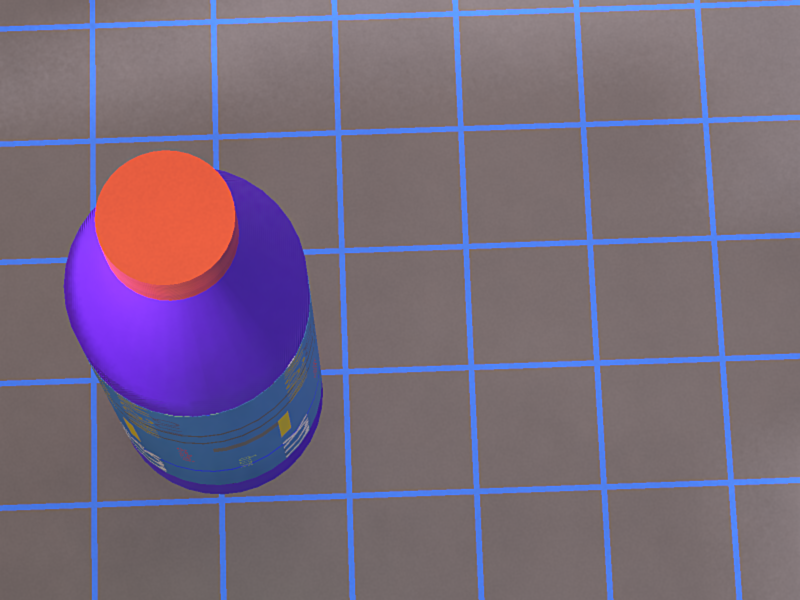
The depth of the point at (54, 314) minus the depth of the point at (222, 309) comes out to 151 mm.
A straight line from the point at (159, 432) to the bottle @ (198, 322) would be 71 mm long.
The bottle @ (198, 322) lies at roughly 548 mm from the camera.
